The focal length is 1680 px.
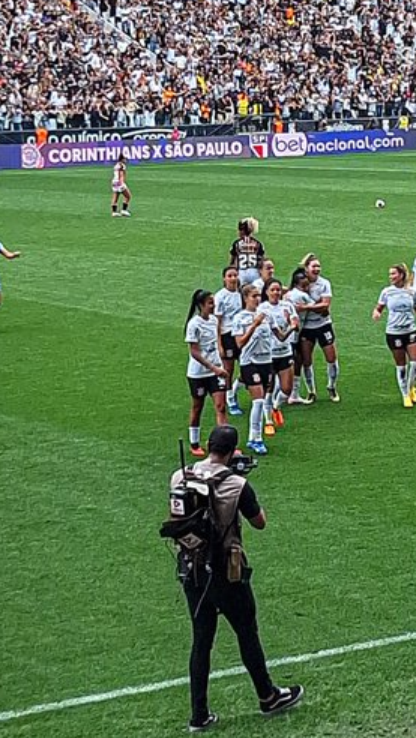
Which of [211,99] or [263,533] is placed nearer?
[263,533]

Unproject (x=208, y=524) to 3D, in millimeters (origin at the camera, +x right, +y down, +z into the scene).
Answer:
(3, 912, 10019)

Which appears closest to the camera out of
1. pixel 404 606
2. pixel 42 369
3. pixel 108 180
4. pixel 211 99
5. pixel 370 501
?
pixel 404 606

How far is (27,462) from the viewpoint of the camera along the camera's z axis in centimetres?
1677

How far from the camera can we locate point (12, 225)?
3637 centimetres

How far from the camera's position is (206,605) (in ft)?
32.9

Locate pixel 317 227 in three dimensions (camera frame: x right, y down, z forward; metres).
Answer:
(2.21, -2.87, 33.74)

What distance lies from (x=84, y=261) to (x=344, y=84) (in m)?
33.2

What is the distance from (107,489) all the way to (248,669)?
5561 mm

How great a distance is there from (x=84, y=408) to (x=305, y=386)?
2556 millimetres

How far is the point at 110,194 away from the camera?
42.2 metres

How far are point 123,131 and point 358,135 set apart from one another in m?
8.38

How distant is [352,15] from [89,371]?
4720cm

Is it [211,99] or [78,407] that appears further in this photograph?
[211,99]

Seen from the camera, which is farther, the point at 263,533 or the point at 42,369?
the point at 42,369

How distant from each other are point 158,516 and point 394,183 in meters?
29.4

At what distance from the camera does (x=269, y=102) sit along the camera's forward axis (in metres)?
59.4

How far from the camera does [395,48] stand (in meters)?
64.4

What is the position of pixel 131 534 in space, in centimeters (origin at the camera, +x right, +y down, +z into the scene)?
(-63, 138, 1422)

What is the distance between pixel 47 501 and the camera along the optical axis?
15320mm

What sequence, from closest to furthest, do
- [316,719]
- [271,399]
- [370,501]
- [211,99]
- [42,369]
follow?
1. [316,719]
2. [370,501]
3. [271,399]
4. [42,369]
5. [211,99]

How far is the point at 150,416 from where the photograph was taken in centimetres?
1851

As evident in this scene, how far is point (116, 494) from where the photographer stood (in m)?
15.5
